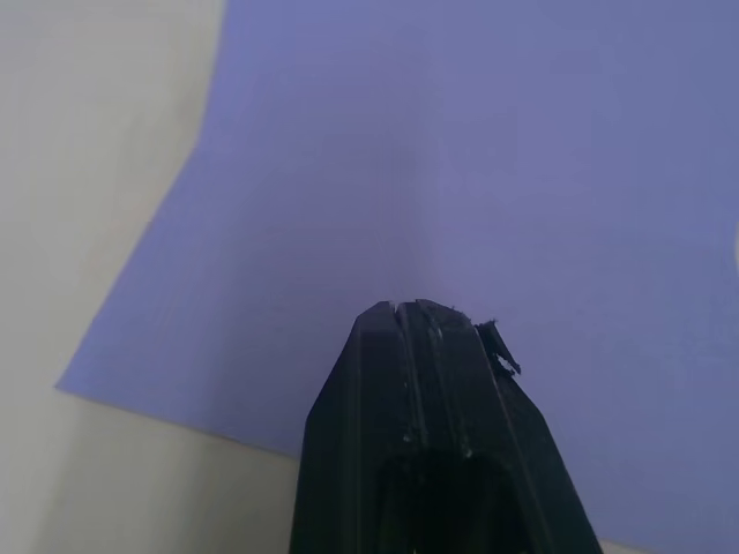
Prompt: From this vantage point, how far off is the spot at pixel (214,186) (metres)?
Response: 0.116 m

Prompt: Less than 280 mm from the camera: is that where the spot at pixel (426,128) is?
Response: Yes

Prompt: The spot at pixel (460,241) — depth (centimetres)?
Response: 11.1 cm

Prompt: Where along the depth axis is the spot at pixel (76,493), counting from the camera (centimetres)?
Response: 8.6 cm

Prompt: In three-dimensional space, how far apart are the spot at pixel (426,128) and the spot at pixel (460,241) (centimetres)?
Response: 3.4 cm

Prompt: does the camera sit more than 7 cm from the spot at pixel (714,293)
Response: Yes

